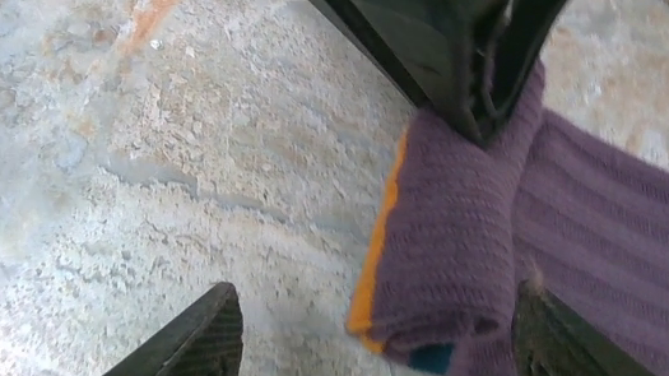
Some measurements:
Operator: State the lateral offset of the sock near column 658, row 255 with respect to the gripper tips. (in cm) Roughly is fine. Use a full sentence.
Robot: The sideways correction needed to align the end effector with the sock near column 658, row 255 is 9 centimetres right.
Operator: Determine the axial distance between the fingertips and the sock near column 658, row 255. (in cm) Roughly is fine. Use a full sentence.
Robot: Projected onto the approach axis, the distance from the fingertips to the sock near column 658, row 255 comes to 5 centimetres.
